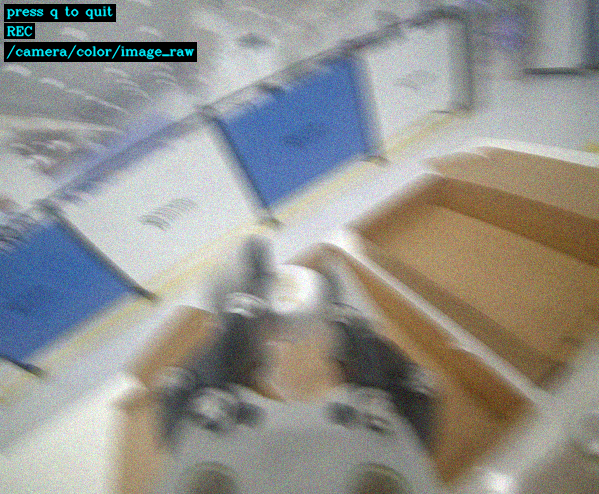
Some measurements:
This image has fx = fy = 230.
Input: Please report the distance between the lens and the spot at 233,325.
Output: Approximately 0.09 meters.
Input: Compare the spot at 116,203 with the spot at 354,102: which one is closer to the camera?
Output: The spot at 116,203.
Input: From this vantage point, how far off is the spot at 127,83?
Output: Approximately 3.33 meters.
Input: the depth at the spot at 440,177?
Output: Approximately 0.43 meters.
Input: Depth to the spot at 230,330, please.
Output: Approximately 0.09 meters.
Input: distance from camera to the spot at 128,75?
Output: Approximately 3.29 meters.
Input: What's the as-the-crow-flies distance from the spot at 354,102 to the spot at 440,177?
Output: Approximately 2.31 meters.
